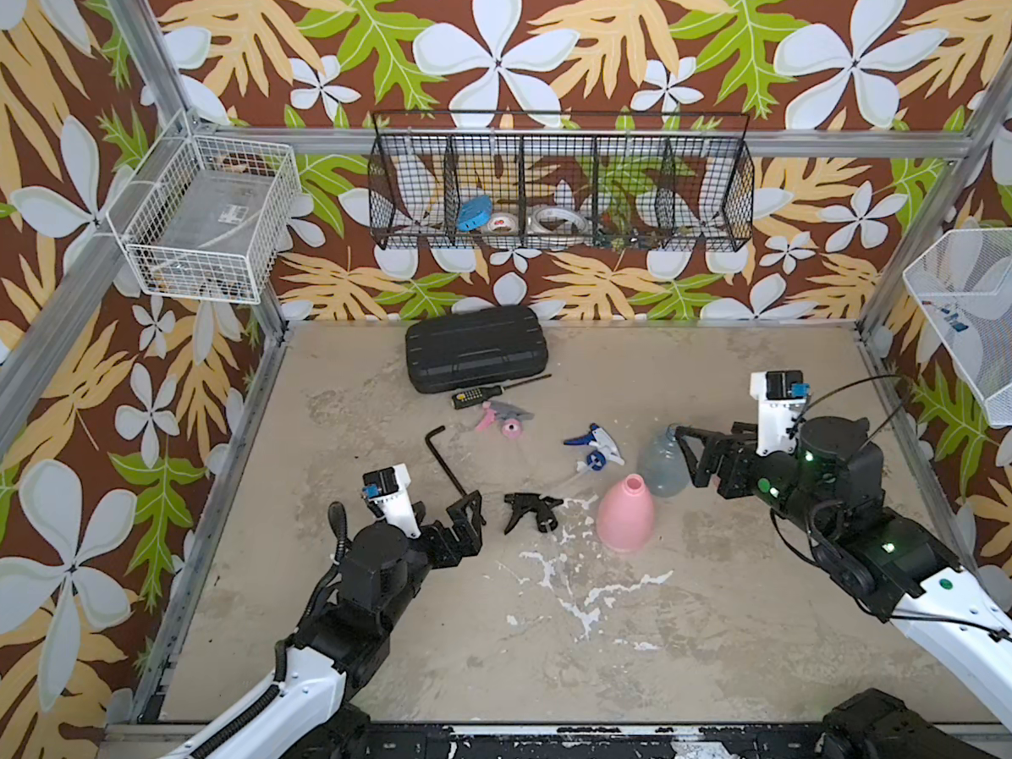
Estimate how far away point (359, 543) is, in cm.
64.5
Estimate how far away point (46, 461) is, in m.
0.69
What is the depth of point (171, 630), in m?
0.91
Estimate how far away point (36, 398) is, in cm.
62.7
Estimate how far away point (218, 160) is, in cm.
96.3
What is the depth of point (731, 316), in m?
1.27
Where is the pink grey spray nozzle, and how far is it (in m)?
(511, 418), 1.069 m
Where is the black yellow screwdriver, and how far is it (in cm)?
(475, 396), 109.7 cm
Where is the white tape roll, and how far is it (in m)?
(559, 218), 1.005 m
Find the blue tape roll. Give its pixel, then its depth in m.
(471, 211), 0.989 m
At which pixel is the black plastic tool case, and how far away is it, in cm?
(484, 346), 111.4 cm
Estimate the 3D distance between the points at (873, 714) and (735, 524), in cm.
33.6
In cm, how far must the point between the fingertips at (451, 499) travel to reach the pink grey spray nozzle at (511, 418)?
25.6
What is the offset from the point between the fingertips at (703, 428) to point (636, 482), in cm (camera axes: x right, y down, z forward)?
-6.8, 8.1, 9.4
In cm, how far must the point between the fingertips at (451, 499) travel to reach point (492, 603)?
18.1
